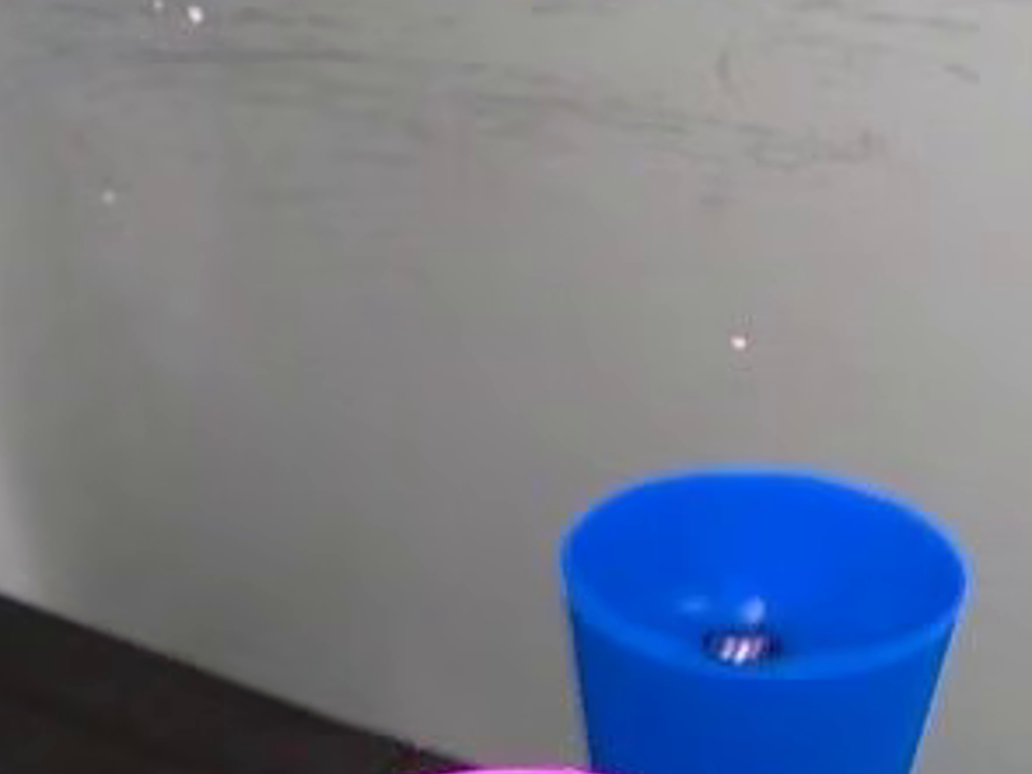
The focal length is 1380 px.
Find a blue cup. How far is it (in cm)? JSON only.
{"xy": [764, 614], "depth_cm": 24.7}
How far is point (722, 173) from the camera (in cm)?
62.3
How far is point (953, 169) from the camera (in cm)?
56.9
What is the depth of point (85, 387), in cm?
91.6
